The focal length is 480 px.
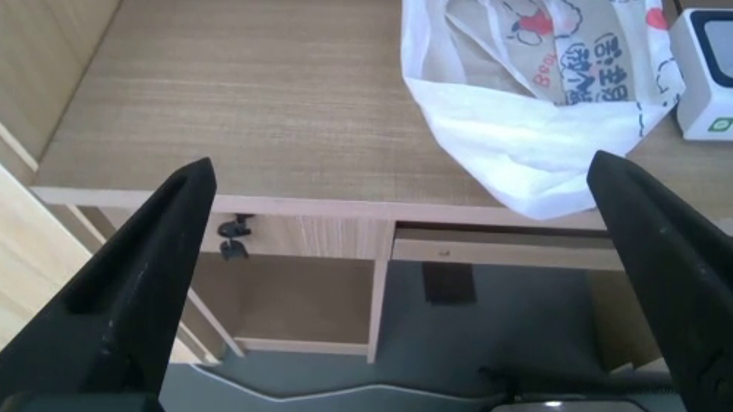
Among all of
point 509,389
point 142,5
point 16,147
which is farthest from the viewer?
point 509,389

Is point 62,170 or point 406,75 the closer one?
point 406,75

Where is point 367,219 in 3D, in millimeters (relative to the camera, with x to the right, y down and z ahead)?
(0, 11, 408)

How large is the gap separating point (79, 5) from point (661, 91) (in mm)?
526

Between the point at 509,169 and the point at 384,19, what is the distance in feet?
0.797

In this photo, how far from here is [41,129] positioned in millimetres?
400

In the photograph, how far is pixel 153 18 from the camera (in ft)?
1.629

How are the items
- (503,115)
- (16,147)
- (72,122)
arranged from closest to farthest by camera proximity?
(503,115)
(16,147)
(72,122)

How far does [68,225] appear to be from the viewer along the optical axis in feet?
1.477

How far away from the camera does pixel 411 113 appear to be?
0.444 m

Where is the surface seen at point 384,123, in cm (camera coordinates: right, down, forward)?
(1.6, -7.4, 43.4)

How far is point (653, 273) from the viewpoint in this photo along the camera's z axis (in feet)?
0.336

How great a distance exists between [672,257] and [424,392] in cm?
94.5

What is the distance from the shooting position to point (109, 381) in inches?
3.00

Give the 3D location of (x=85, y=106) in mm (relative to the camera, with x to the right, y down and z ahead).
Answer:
(-257, -91, 430)

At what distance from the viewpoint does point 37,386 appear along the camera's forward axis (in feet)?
0.225

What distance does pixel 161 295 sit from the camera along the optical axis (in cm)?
9.6

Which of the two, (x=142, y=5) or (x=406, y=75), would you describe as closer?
(x=406, y=75)

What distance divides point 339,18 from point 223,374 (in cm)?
76.0

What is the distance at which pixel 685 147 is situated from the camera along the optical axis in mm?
440

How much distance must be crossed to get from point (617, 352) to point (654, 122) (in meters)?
0.729

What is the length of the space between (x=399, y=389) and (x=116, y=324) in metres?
0.961

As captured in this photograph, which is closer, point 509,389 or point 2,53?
point 2,53
